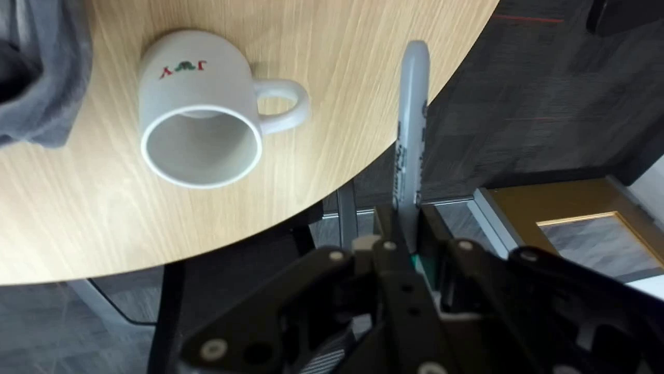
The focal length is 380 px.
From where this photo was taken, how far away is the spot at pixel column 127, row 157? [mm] 398 millimetres, roughly.
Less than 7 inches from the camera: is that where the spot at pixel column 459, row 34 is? no
